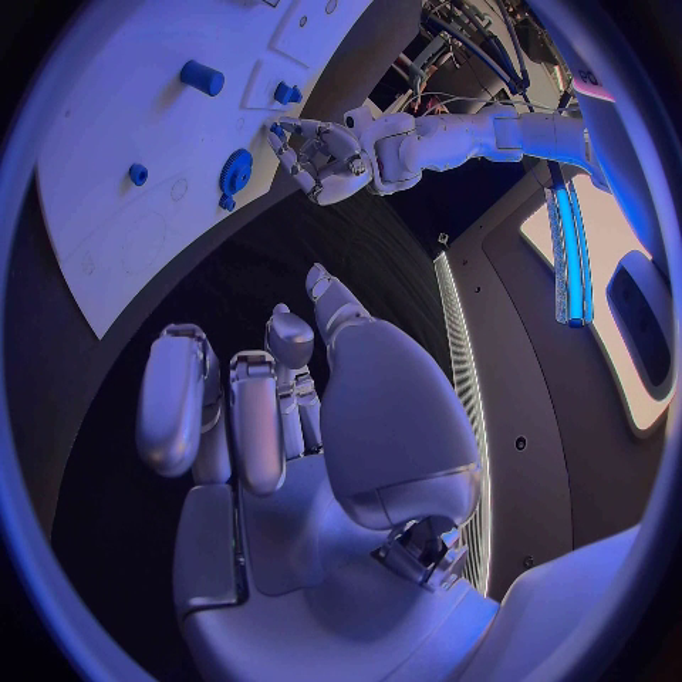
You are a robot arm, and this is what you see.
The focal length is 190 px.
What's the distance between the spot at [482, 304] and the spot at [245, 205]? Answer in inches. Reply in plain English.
The segment joining the spot at [482, 304] and the spot at [245, 205] has a length of 93.8 inches.
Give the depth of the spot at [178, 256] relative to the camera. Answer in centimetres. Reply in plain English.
Relative to the camera, the spot at [178, 256] sits at a depth of 22.6 centimetres.
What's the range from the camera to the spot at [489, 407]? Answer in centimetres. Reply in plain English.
Measured from the camera, the spot at [489, 407] is 132.2 centimetres away.
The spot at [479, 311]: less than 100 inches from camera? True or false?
true
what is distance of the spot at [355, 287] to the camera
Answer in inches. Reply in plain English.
The z-distance from the camera to the spot at [355, 287] is 48.3 inches.
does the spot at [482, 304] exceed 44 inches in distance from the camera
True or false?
true
